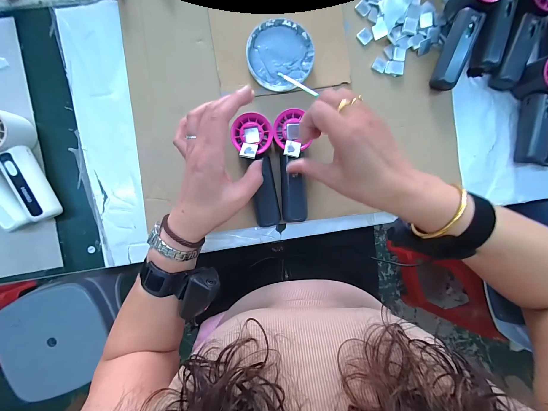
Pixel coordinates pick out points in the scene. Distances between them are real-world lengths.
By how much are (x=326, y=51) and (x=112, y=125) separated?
351mm

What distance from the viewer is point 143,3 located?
0.365 m

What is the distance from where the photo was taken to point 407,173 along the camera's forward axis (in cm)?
23.6

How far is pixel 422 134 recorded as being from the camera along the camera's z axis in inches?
15.38

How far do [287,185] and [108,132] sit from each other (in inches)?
11.26

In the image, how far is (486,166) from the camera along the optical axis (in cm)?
39.5

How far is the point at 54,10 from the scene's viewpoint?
358mm

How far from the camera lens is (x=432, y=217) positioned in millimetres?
231

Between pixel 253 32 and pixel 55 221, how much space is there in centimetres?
41.9

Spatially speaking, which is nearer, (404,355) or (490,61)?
(404,355)

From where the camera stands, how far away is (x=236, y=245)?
377 mm

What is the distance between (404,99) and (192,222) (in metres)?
0.379

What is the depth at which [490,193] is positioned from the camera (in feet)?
1.285

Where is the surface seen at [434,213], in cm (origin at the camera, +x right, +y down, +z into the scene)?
(15.5, 0.7, 23.0)

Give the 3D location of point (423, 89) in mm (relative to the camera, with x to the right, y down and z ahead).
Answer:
(245, -189, 389)

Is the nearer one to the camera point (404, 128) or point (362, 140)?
point (362, 140)

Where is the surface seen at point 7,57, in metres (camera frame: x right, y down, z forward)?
(-0.397, -0.220, 0.355)

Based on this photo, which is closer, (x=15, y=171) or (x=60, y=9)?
(x=15, y=171)

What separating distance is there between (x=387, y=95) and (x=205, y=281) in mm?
389

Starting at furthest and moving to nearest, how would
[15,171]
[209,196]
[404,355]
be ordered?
[15,171], [209,196], [404,355]

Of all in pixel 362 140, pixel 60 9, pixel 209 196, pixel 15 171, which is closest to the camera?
pixel 362 140

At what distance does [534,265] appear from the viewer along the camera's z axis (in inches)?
9.46

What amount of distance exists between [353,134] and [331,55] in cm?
23.2
